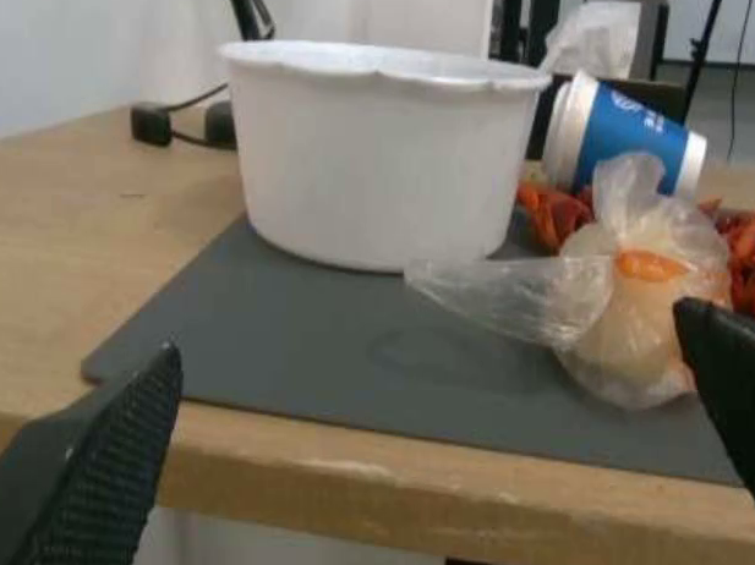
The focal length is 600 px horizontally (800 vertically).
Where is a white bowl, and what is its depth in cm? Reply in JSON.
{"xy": [384, 152], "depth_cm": 33.4}
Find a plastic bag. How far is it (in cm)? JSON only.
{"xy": [596, 302], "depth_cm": 25.1}
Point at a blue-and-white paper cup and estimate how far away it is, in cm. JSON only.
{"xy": [596, 125], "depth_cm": 50.4}
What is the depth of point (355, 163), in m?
0.339
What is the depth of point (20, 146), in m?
0.605
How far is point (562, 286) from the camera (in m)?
0.252
